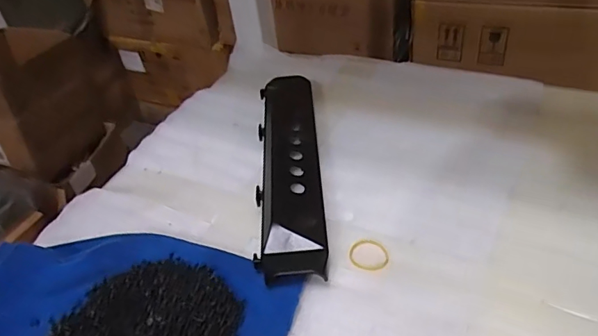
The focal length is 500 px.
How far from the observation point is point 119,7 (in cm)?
158.1

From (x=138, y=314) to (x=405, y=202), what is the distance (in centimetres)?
22.9

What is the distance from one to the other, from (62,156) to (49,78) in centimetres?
27.8

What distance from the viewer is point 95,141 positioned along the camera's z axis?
179.5 cm

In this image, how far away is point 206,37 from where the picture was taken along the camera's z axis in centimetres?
157.3

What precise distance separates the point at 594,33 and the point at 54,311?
3.287ft

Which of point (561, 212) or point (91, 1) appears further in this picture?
point (91, 1)

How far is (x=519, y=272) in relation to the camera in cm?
36.0

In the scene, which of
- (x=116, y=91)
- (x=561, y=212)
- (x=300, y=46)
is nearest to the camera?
(x=561, y=212)

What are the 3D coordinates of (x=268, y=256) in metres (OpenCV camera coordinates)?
(-0.023, 0.066, 0.372)

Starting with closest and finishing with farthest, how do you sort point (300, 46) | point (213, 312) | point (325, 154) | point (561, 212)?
point (213, 312) → point (561, 212) → point (325, 154) → point (300, 46)

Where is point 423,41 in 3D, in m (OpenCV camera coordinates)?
(0.267, -0.272, 1.062)

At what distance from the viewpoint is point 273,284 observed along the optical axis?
0.37m

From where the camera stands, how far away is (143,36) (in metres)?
1.64

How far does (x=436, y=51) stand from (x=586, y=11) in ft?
0.93

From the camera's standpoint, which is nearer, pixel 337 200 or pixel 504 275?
pixel 504 275

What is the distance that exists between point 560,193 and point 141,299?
1.119 feet

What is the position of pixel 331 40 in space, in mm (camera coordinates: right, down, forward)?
(89, -351, 1366)

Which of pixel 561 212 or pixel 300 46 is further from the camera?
pixel 300 46

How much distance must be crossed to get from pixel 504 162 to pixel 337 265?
182mm

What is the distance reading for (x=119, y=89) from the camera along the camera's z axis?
187.1 centimetres

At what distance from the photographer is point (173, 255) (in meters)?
0.40

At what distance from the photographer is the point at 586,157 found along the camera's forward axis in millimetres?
431
